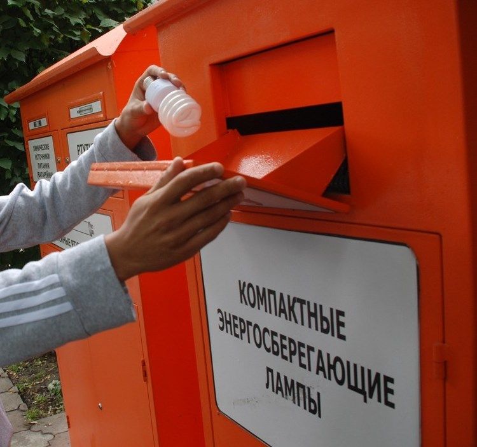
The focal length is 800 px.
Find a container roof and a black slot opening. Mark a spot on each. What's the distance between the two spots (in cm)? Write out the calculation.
Container roof: pixel (71, 63), depth ≈ 223.2 cm
Black slot opening: pixel (289, 119), depth ≈ 150.5 cm
Difference in the image plane ≈ 61.7 cm
Depth difference = 223.2 − 150.5 = 72.7 cm
Distance = √(difference in the image plane² + depth difference²) = √(61.7² + 72.7²) = 95.4 cm
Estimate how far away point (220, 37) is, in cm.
157.7
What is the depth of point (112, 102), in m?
2.117
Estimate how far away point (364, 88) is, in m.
1.307
